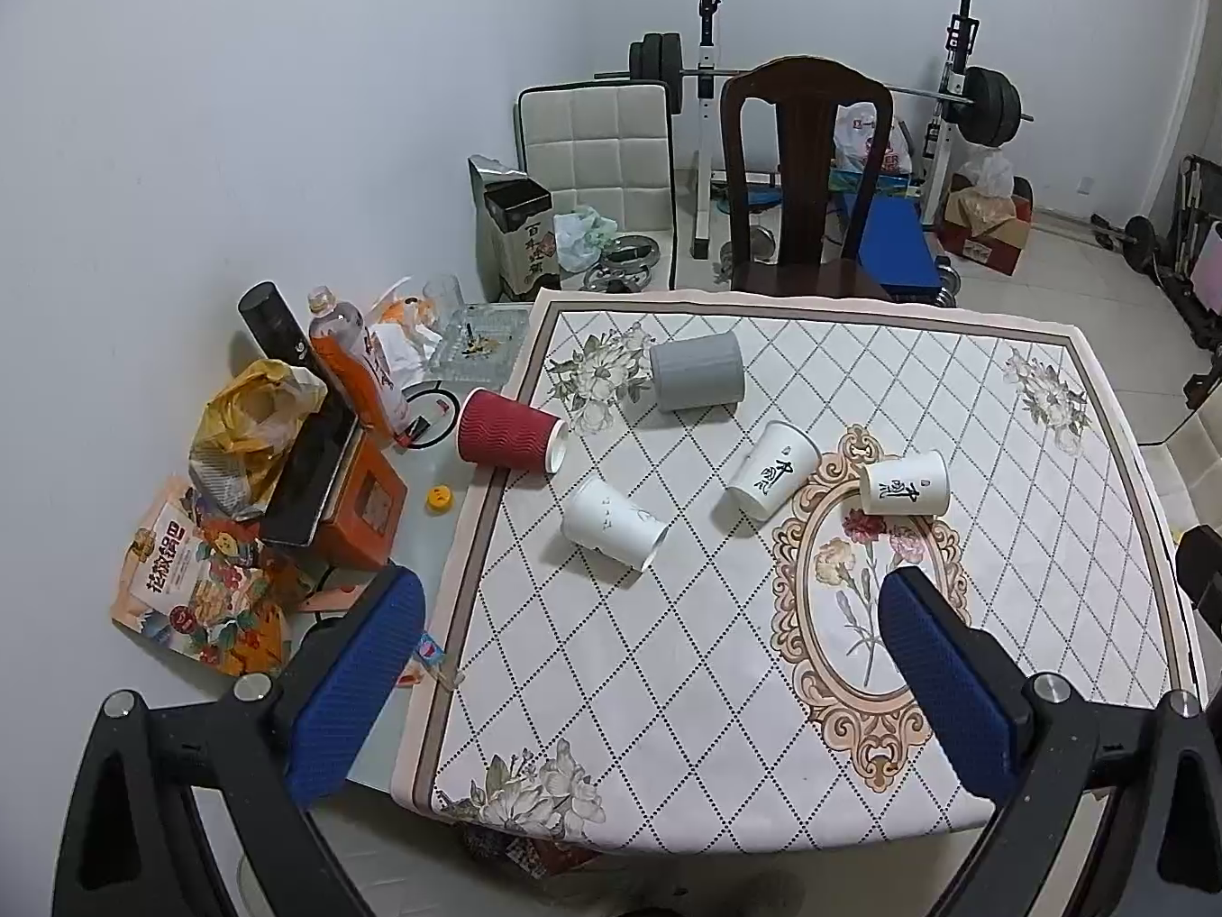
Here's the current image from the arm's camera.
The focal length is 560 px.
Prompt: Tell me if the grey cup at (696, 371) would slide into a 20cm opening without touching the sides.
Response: yep

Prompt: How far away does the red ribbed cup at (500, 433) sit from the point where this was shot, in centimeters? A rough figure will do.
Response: 59cm

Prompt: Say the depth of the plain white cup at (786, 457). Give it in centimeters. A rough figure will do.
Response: 55cm

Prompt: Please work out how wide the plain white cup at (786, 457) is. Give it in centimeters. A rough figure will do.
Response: 6cm

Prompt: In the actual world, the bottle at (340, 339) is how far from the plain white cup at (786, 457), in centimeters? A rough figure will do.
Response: 50cm

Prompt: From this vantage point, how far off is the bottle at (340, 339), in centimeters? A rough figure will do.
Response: 55cm

